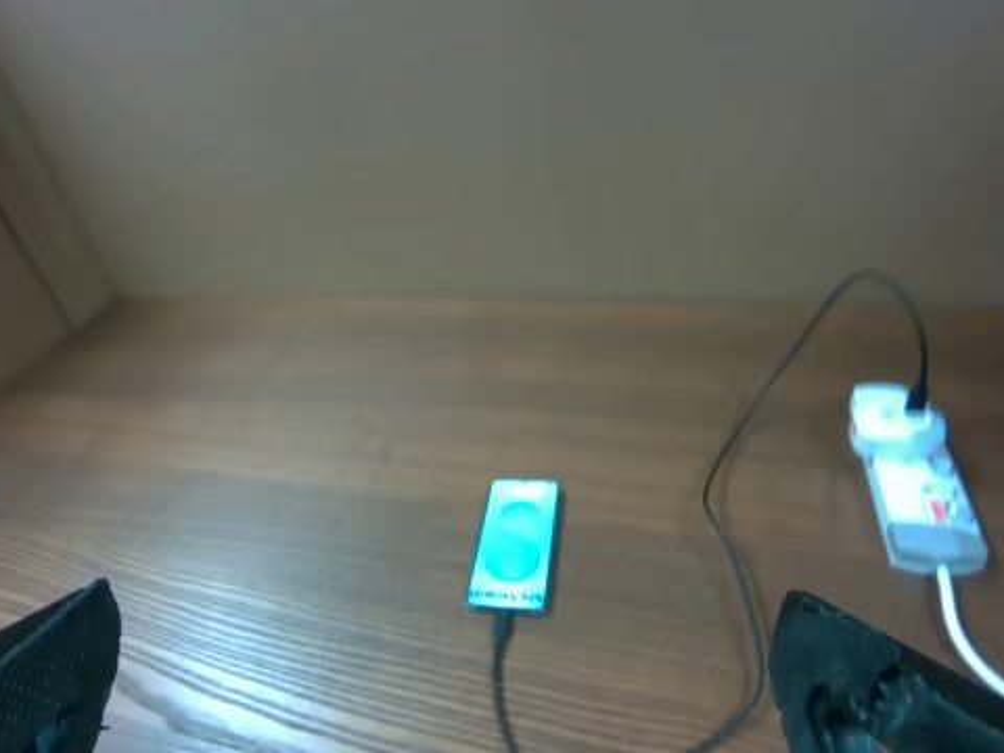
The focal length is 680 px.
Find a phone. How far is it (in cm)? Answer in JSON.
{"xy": [523, 505], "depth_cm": 65.2}
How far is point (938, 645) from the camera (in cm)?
48.7
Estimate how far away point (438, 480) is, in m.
0.707
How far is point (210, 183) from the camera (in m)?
0.993
